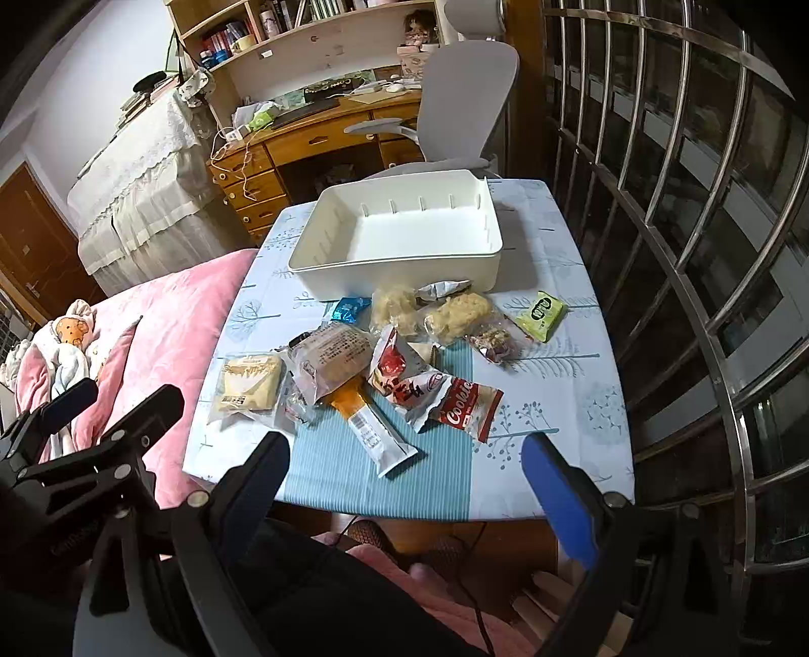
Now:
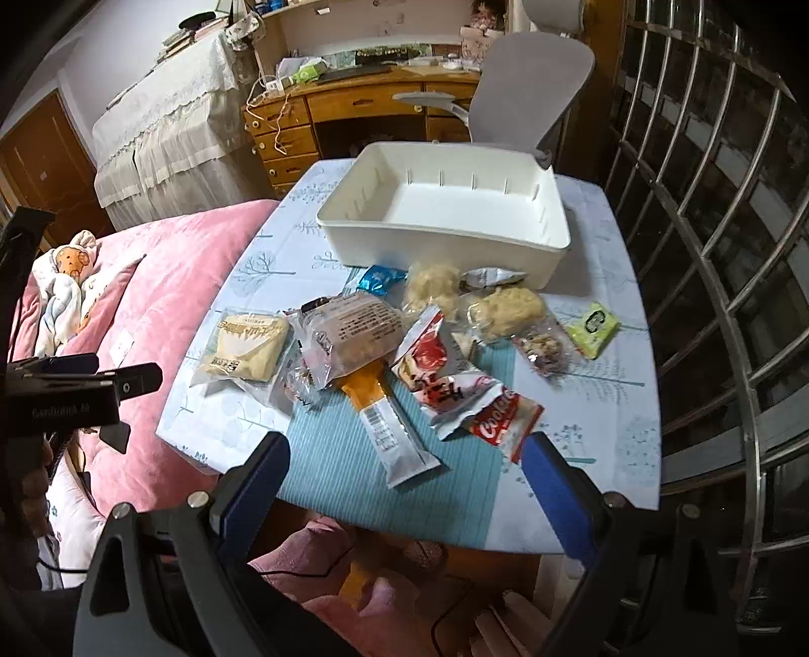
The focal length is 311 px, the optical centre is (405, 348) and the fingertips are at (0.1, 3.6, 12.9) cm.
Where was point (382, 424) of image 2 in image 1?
[366, 426]
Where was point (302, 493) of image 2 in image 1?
[311, 495]
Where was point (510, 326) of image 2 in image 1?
[462, 328]
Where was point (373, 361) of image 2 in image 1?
[352, 378]
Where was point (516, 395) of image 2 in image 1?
[475, 385]
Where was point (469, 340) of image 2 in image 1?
[430, 347]
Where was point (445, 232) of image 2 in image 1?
[396, 259]
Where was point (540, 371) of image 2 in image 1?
[493, 361]
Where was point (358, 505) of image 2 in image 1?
[357, 497]
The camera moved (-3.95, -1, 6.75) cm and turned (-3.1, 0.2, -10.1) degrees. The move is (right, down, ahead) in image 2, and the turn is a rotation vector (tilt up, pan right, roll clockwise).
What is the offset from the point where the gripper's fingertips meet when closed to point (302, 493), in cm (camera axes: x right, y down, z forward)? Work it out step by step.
Match in image 1: (311, 495)
Lens distortion: large, but it mostly cancels out here
Corrected for the turn = (311, 495) rotated by (3.1, -0.2, 10.1) degrees = (290, 457)
Parallax in y = 457 - 493 = -36 px
Pixels from centre = 457 - 348 = 109 px
Depth = (focal length · move down - pixels from centre · move ahead) / parallax = (311 · (-1) - 109 · 6.75) / (-36) = (-311 - 735.75) / (-36) = -1046.75 / (-36) = 29.1 cm
Right of the camera ≈ -11.0 cm
Down from the camera ≈ 15.4 cm
Offset = (right, down, depth) - fingertips = (-11.0, 15.4, 29.1) - (0.1, 3.6, 12.9) = (-11.1, 11.8, 16.2) cm
If I closed now, would that point be between the fingertips? no
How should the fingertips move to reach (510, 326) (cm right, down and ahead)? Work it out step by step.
Match in image 1: (462, 328)
Lens distortion: too large to triangulate
Estimated depth ≈ 33.5 cm
Right of the camera ≈ 11.8 cm
Down from the camera ≈ -2.4 cm
Offset = (right, down, depth) - fingertips = (11.8, -2.4, 33.5) - (0.1, 3.6, 12.9) = (11.7, -6.0, 20.6) cm
If I closed now, would that point be between the fingertips? no
